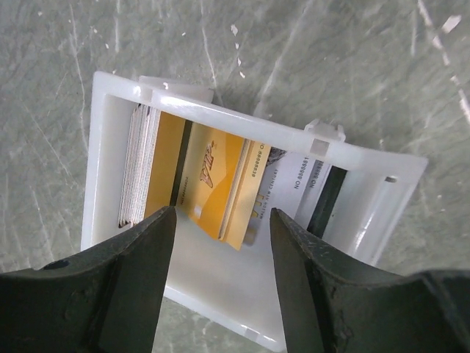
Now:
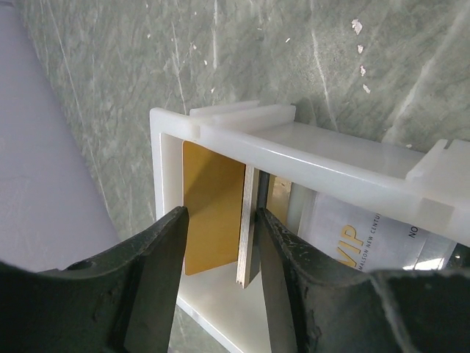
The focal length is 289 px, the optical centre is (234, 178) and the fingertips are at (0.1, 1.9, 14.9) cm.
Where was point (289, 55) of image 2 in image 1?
[185, 46]
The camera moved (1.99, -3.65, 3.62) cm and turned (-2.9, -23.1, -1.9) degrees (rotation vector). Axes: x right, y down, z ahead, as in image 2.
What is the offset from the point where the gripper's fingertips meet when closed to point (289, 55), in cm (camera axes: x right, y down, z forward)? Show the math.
In image 1: (185, 46)
Lens distortion: small
Without the rotation = (185, 46) rotated by (2.9, 23.1, 1.9) degrees = (308, 26)
Shift in y = 26 - 55 = -29 px
Pixels from centre = 26 - 178 = -152 px
Depth = (focal length · move down - pixels from centre · move ahead) / shift = (289 · (-3.65) - (-152) · 3.62) / (-29) = (-1054.85 - (-550.24)) / (-29) = -504.61 / (-29) = 17.4 cm
Right of the camera = (x - centre x) · depth / focal length = (289 - 234) · 17.4 / 289 = 3.3 cm
Down from the camera = (y - centre y) · depth / focal length = (55 - 178) · 17.4 / 289 = -7.4 cm
From the fingertips = (right, down, depth) - fingertips = (3.3, -7.4, 17.4) - (0.1, 1.9, 14.9) = (3.2, -9.3, 2.5) cm
Between the fingers? no
